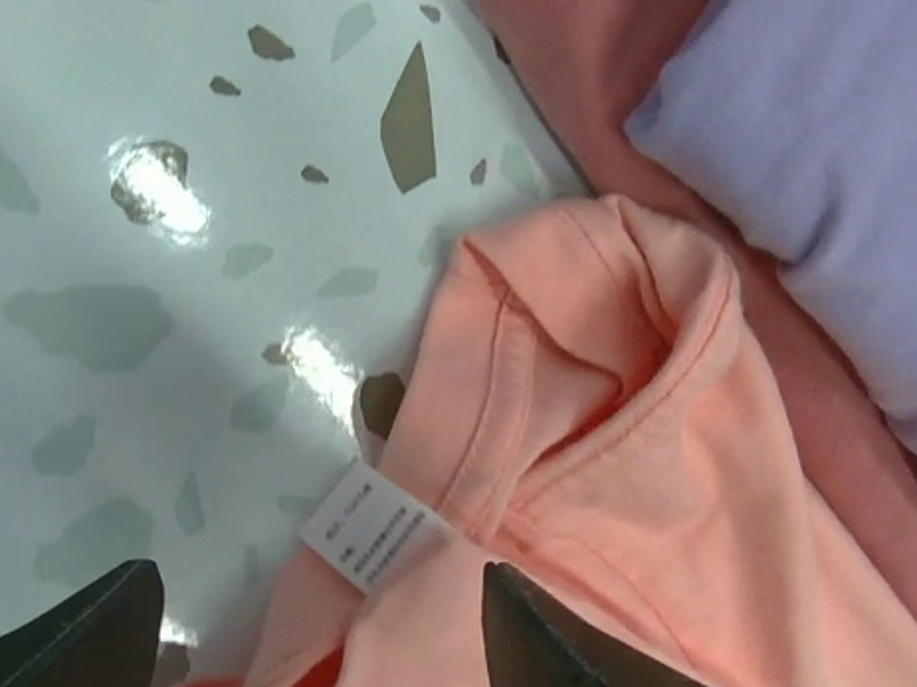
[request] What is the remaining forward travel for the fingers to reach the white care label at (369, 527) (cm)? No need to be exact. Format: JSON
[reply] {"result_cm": 3}
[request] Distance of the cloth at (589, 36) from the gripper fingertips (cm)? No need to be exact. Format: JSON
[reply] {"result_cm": 12}
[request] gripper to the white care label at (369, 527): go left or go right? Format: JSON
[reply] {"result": "right"}
